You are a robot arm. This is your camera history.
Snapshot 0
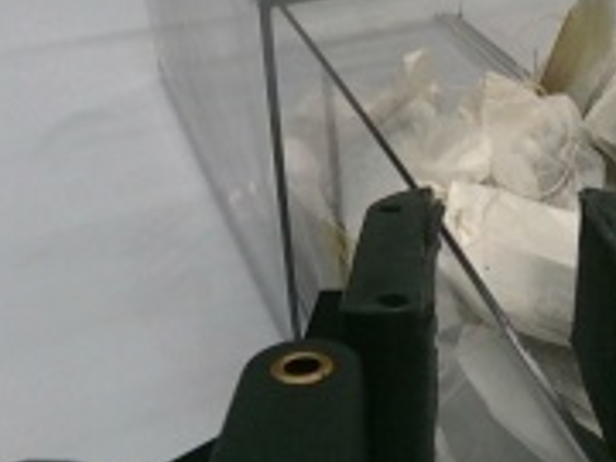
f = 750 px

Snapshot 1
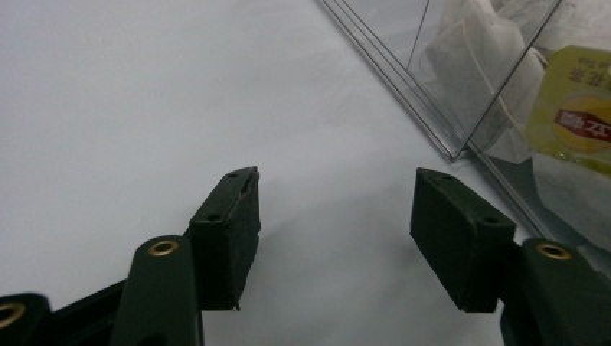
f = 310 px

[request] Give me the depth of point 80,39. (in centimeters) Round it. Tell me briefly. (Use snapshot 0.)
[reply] Point 80,39 lies at roughly 38 cm from the camera.
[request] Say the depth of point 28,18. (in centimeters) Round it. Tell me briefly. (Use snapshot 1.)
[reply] From the lens, point 28,18 is about 19 cm away.
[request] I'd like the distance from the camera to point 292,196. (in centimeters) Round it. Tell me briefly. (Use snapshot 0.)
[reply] In camera coordinates, point 292,196 has a depth of 17 cm.
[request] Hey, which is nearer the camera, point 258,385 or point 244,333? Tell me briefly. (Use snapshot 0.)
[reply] Between point 244,333 and point 258,385, the nearer to the camera turns out to be point 258,385.
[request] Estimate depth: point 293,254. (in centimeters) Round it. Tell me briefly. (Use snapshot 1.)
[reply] Relative to the camera, point 293,254 sits at a depth of 11 cm.
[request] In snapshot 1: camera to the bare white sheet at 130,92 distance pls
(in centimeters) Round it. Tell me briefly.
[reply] Looking through the camera, the bare white sheet at 130,92 is about 16 cm away.
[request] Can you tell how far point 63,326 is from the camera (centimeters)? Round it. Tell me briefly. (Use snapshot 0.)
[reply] Point 63,326 lies at roughly 24 cm from the camera.
